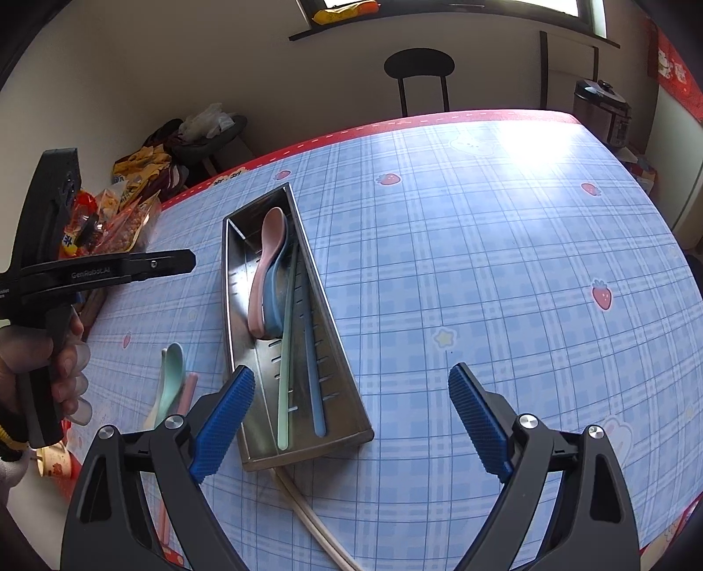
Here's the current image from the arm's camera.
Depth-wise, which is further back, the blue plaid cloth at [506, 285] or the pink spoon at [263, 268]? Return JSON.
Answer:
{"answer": "pink spoon"}
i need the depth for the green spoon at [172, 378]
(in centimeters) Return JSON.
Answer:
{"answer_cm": 24.2}
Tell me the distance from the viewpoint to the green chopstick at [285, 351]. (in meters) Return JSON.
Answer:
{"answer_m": 0.230}
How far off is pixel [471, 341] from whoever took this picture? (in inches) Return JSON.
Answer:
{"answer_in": 7.5}
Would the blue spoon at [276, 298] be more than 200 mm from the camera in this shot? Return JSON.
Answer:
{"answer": true}
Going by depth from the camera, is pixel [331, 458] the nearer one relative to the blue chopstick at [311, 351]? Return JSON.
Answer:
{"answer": true}
